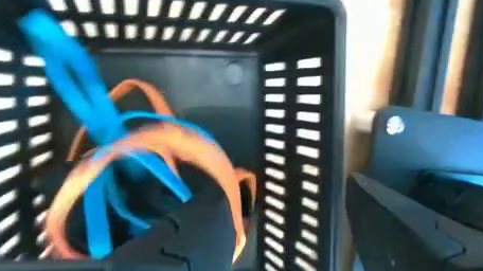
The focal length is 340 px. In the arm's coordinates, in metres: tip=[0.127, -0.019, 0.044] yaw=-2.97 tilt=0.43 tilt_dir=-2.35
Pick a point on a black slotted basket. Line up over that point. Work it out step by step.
Black slotted basket: pixel (181, 70)
Spot straight below the gripper: (242, 154)
Error right in the picture ≈ -0.029 m
Error up in the picture ≈ 0.039 m
Picture right, in the arm's axes = (cos(yaw), sin(yaw)) = (cos(-2.97), sin(-2.97)) = (-0.985, -0.171)
Picture up, in the arm's axes = (-sin(yaw), cos(yaw)) = (0.171, -0.985)
Move = error right · picture right + error up · picture up = -0.029 · (-0.985, -0.171) + 0.039 · (0.171, -0.985) = (0.035, -0.033) m
Target = tip + move = (0.127, -0.019) + (0.035, -0.033) = (0.162, -0.052) m
Length of the move = √(0.035² + (-0.033)²) = 0.048 m
Lined up before moving (within 0.02 m)? 0.048 ≥ 0.02, so no
